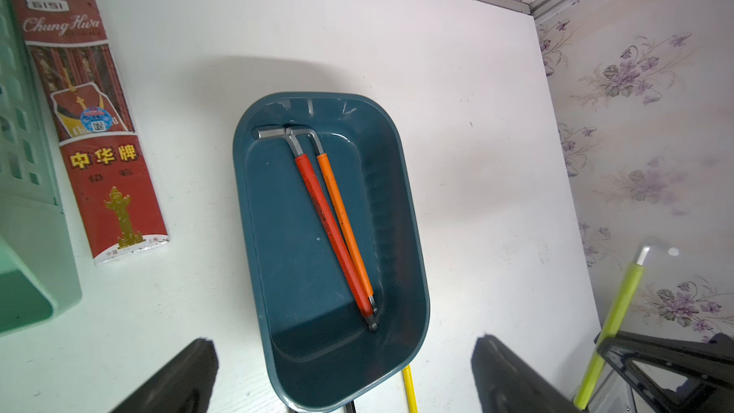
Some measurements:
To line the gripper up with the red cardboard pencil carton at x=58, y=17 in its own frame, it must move 107 mm up.
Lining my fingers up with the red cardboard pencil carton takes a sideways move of 215 mm left.
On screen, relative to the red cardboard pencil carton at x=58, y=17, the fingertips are lower.
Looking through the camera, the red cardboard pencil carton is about 203 mm away.
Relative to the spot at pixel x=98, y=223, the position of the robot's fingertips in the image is lower.
